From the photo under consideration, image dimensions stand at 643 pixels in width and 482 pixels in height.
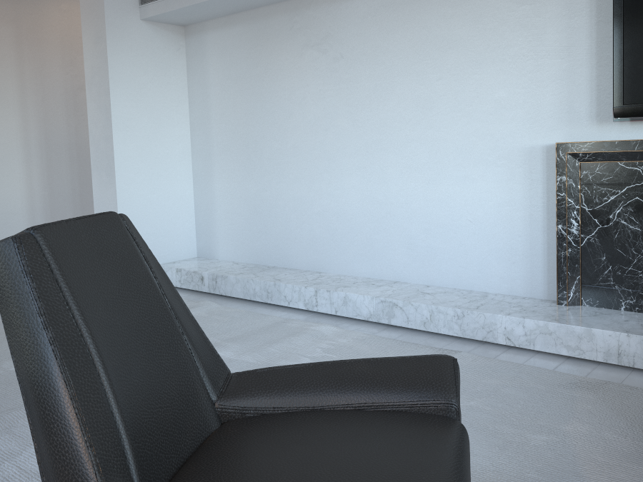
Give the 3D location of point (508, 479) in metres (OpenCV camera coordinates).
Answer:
(0.51, 0.66, 1.80)

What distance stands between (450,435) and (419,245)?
235 centimetres

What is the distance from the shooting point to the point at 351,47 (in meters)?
3.68

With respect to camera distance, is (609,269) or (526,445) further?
(609,269)

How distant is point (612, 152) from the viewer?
2.80 meters

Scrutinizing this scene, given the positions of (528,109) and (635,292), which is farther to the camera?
(528,109)

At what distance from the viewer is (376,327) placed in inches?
131

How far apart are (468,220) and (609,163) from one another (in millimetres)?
764

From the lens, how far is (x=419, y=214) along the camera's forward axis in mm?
3553

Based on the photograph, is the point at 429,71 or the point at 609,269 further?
the point at 429,71

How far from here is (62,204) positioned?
5.64 meters

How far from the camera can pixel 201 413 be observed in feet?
4.42

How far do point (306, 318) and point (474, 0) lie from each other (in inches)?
75.0

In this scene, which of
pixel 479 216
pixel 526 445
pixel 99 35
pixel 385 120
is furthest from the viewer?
pixel 99 35

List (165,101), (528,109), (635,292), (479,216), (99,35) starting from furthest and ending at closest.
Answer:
(165,101) → (99,35) → (479,216) → (528,109) → (635,292)

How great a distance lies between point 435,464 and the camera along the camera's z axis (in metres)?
1.15

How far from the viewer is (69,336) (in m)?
1.04

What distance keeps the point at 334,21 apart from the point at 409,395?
286 centimetres

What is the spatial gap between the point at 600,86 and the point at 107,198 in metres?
3.15

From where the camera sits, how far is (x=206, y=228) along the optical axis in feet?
15.5

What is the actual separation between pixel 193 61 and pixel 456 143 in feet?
7.27

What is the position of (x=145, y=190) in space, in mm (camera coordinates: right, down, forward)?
(-1248, -359, 4443)

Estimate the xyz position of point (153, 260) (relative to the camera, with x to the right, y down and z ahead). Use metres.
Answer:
(-0.37, 0.04, 1.38)
